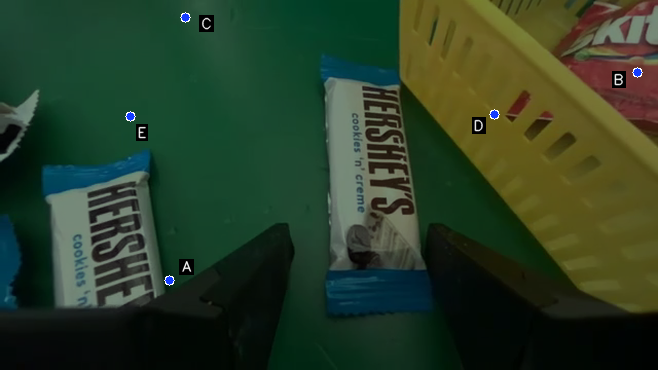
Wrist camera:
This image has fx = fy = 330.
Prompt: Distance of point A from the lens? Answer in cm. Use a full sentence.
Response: The distance from the camera to point A comes out to 10.0 cm.

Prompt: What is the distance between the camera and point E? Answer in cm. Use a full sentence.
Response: From the viewpoint of this photo, point E is 12.2 cm away.

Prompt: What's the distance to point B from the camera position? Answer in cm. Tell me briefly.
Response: Measured from the camera, point B is 10.9 cm away.

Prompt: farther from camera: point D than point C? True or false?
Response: false

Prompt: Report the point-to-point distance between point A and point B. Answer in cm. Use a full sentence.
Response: The distance from point A to point B is 16.3 cm.

